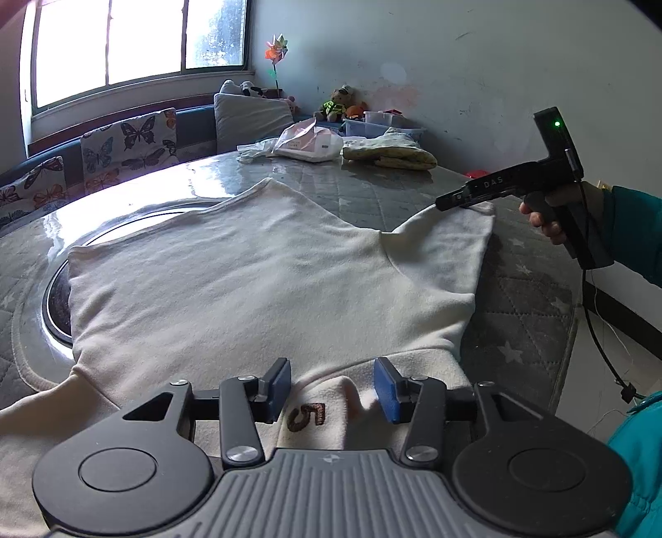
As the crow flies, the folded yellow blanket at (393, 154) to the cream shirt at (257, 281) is 17.1 inches.
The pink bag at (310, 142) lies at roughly 20.4 inches from the camera.
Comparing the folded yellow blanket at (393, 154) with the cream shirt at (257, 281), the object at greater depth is the folded yellow blanket.
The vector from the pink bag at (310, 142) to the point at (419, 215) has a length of 11.7 inches.
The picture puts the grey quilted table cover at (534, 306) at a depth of 9.5 inches.
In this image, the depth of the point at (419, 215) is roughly 13.1 inches.
